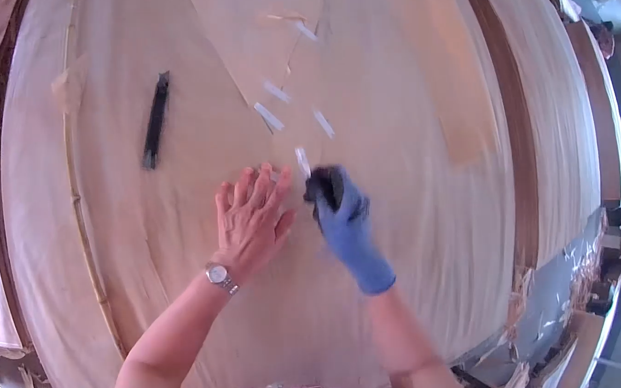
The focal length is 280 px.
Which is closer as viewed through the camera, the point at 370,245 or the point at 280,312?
the point at 370,245

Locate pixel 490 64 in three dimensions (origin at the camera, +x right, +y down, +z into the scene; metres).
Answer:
(0.573, -0.398, 0.683)

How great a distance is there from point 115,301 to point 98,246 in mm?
96

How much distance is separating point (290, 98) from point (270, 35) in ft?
0.428

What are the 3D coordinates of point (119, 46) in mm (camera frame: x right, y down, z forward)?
(-325, -266, 363)

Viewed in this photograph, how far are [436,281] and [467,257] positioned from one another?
112 millimetres

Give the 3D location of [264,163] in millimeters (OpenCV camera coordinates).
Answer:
(-73, -48, 445)

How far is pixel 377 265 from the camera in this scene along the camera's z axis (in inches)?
13.86

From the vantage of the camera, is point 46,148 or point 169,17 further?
point 169,17

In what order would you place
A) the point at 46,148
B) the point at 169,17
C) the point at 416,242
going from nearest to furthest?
the point at 46,148 < the point at 169,17 < the point at 416,242

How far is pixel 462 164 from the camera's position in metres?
0.588

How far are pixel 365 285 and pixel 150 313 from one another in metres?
0.343

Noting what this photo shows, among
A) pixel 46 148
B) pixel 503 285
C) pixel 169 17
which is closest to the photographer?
pixel 46 148

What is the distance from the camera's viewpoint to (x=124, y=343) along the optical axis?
13.93 inches

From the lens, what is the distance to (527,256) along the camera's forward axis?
46.16 inches

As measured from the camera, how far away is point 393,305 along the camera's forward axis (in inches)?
13.98

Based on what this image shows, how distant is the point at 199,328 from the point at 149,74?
40.6 cm

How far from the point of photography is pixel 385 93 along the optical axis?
529mm

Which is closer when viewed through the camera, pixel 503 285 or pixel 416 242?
pixel 416 242

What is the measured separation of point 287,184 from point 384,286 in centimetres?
20.7

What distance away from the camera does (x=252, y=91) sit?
444 mm

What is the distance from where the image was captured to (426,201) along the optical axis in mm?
552

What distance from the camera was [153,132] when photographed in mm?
385
